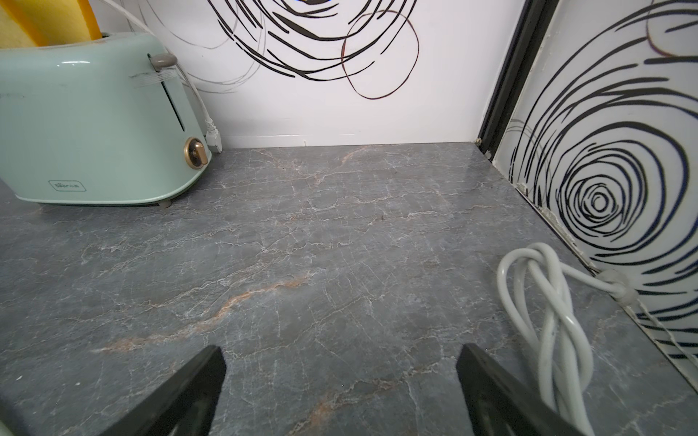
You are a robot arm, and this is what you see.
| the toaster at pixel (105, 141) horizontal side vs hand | left |
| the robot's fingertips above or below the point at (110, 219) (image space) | below |
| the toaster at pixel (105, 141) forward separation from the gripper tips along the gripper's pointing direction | 19.3 cm |
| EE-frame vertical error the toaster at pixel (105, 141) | up: 4.1 cm |
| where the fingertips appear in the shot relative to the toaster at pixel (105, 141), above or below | below |
